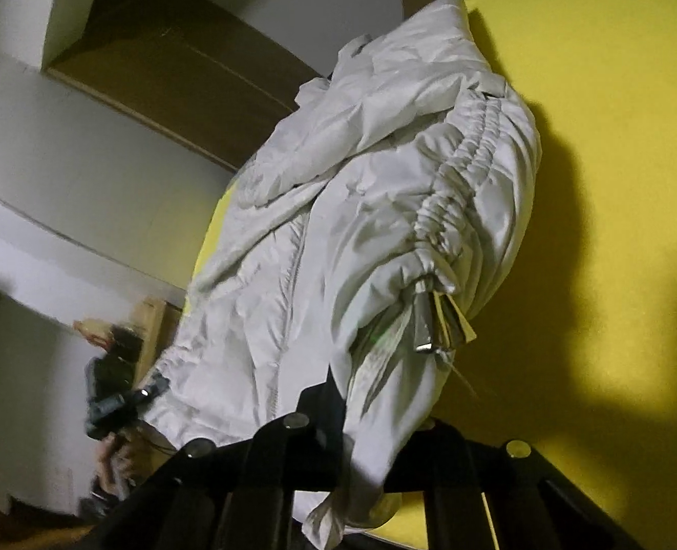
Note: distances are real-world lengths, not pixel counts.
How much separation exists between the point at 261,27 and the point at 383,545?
7.269 feet

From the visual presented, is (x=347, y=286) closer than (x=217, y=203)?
Yes

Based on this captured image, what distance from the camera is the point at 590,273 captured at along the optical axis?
12.4 cm

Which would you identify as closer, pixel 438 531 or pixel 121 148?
pixel 438 531

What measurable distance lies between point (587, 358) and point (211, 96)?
1491 millimetres

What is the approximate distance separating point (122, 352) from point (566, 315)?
1330mm

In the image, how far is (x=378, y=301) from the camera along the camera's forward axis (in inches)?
3.55

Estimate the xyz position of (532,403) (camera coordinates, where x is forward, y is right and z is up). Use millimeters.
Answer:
(124, 95, -64)

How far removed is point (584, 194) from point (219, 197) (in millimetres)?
1115

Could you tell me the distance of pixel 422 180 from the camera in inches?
4.84

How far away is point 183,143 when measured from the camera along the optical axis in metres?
1.006

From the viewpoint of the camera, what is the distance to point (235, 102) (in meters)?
1.229

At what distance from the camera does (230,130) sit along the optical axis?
46.32 inches

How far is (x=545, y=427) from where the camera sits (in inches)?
4.49

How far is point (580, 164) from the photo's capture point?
5.59 inches

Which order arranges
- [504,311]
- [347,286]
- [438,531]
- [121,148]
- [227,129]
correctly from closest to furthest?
1. [438,531]
2. [347,286]
3. [504,311]
4. [121,148]
5. [227,129]

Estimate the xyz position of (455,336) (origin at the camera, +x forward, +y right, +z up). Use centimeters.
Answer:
(8.4, 3.3, -1.7)
